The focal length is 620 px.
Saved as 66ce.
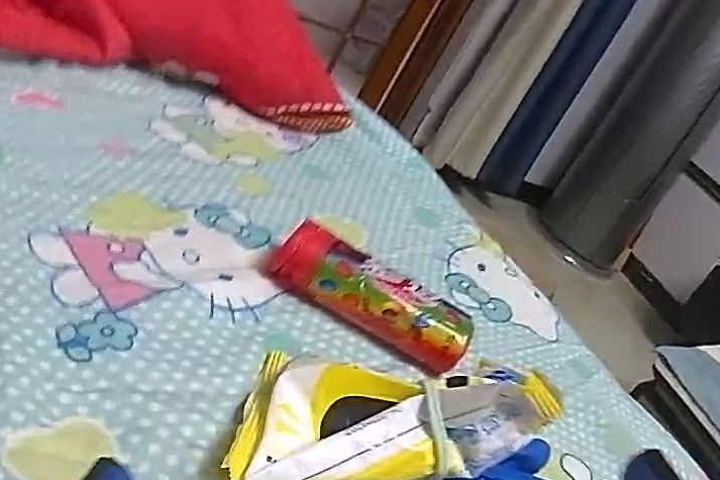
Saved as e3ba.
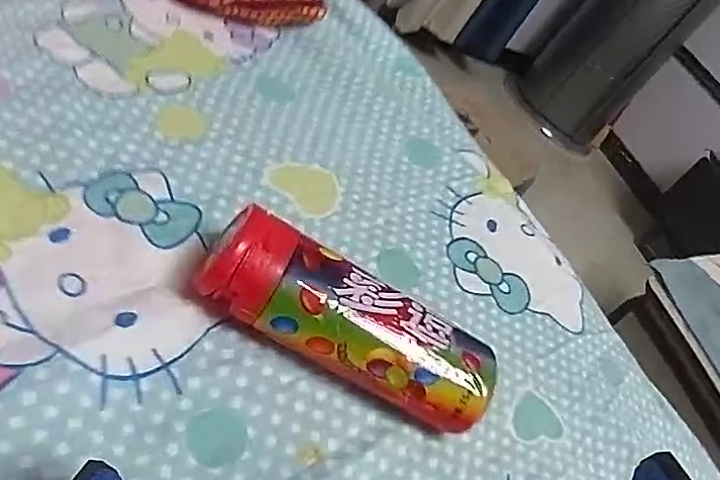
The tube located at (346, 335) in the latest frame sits 7.2 inches from the camera.
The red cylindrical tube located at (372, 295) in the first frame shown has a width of 1.2 inches.
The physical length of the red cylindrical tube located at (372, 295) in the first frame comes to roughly 3.7 inches.
